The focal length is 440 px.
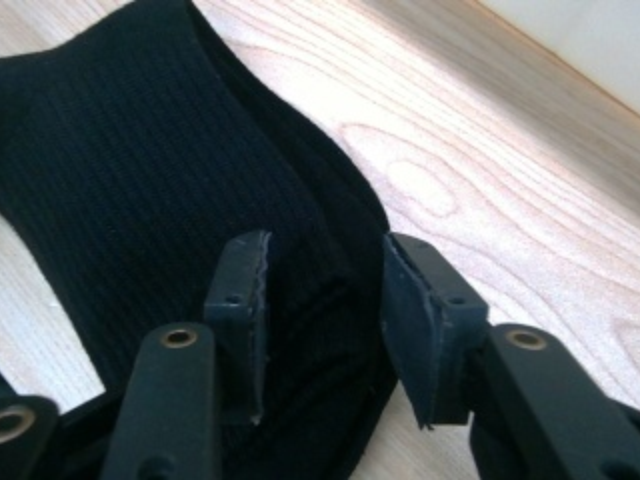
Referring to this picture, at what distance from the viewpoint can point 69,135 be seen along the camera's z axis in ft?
0.405

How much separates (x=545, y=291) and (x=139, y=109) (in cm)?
12.7

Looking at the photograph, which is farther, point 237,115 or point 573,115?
point 573,115

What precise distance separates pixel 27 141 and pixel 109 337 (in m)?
0.066

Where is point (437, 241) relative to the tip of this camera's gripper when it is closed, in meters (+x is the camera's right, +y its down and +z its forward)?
(0.034, -0.006, 0.020)

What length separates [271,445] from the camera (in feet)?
0.324

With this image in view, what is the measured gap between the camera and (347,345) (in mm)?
100

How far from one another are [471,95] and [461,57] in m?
0.014

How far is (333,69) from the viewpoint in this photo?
0.147 meters

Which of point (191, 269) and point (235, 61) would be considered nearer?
point (191, 269)

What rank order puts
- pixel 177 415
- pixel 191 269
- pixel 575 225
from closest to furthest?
pixel 177 415 → pixel 191 269 → pixel 575 225

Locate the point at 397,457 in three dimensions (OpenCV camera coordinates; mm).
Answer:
(20, 59, 119)

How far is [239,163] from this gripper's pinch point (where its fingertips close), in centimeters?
3.5

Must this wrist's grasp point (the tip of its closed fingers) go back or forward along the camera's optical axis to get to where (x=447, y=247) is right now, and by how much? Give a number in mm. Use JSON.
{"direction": "forward", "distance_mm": 19}

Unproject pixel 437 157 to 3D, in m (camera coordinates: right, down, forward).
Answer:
(0.036, -0.026, 0.138)

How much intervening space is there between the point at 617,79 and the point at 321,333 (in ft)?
0.367

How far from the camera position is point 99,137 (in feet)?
0.401

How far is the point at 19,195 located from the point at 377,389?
0.395 feet

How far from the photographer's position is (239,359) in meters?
0.070

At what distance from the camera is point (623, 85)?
13.0 cm

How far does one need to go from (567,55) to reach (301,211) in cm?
9.7

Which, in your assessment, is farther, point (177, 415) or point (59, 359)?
point (59, 359)

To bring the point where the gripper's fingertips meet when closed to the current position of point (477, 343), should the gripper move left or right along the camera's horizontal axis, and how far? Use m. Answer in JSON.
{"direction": "right", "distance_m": 0.024}

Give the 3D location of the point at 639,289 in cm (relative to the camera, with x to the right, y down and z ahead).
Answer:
(8.8, 1.4, 12.7)

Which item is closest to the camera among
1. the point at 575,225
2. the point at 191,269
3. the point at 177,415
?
the point at 177,415

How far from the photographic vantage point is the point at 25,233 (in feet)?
0.434

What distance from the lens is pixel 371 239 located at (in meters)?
0.110
